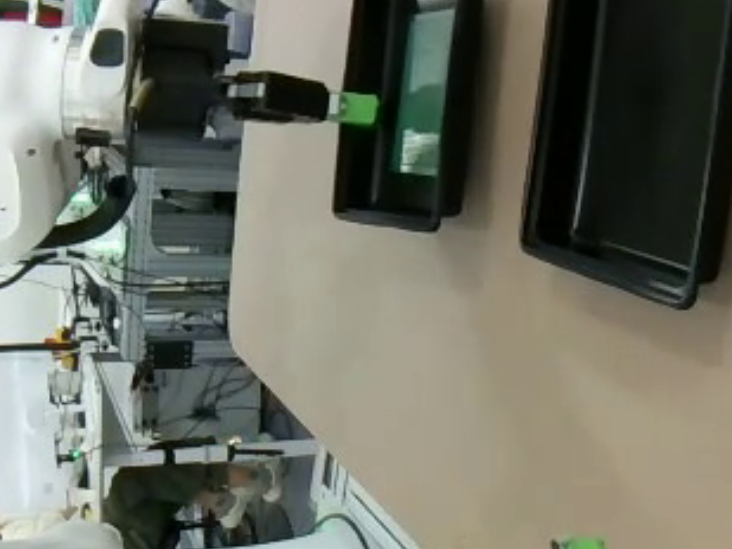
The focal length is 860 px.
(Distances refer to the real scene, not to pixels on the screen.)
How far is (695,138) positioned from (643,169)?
4.1cm

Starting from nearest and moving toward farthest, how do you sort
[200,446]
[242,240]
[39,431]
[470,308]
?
[470,308]
[242,240]
[39,431]
[200,446]

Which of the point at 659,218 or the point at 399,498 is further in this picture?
the point at 399,498

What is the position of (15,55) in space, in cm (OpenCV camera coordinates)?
(-25.1, -16.2, 57.6)

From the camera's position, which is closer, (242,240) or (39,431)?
(242,240)

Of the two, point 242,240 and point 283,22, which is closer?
point 283,22

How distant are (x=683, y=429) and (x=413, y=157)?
0.988 feet

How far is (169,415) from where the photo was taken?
3.213 metres

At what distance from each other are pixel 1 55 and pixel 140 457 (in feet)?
7.672

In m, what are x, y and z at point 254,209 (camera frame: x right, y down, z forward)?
(-0.128, -0.076, 0.993)

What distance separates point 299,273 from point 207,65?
1.043ft

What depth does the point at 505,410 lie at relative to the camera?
21.56 inches

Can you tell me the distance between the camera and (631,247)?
441 mm

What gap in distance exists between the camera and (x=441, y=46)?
597 millimetres

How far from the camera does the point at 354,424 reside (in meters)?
0.752

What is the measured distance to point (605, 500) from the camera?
45.8 centimetres

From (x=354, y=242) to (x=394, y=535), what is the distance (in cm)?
39.8

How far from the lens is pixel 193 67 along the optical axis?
58.7 centimetres

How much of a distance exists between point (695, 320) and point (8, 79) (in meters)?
0.480

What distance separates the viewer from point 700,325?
0.400 meters

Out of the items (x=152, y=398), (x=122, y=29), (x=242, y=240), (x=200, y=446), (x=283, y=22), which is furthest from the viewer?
(x=152, y=398)

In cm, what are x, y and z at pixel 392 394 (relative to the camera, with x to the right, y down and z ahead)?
(2.1, 9.6, 69.2)

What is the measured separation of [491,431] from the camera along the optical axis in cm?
56.2
